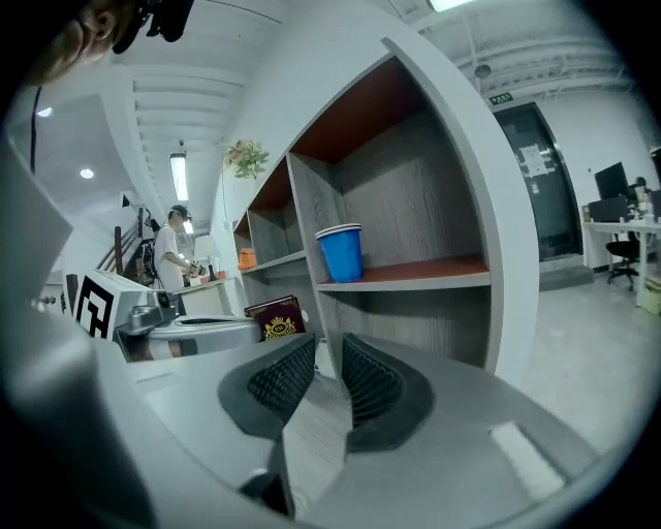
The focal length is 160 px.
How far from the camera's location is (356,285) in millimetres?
210

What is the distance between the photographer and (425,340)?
0.274 meters

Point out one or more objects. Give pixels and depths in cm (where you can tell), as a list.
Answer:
- person (169, 247)
- blue cup (342, 251): 22.7 cm

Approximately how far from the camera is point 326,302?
0.957 feet

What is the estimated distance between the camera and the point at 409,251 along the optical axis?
0.276 metres

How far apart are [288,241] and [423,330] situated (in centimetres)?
51.5

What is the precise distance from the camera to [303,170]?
0.958 ft

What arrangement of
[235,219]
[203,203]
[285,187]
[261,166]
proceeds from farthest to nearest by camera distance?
[203,203] > [235,219] > [261,166] > [285,187]

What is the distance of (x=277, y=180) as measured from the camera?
370 millimetres

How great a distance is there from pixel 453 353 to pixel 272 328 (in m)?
0.459

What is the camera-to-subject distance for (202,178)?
2.093m

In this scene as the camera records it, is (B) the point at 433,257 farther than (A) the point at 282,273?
No

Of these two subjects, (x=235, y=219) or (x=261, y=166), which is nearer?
(x=261, y=166)

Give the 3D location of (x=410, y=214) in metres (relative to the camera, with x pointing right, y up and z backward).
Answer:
(0.145, 0.086, -0.261)

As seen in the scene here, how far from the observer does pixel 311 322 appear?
560 millimetres

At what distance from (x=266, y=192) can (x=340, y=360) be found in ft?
1.572

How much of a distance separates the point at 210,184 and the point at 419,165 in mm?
3430

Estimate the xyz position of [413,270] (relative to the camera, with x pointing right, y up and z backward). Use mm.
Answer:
(115, -12, -202)
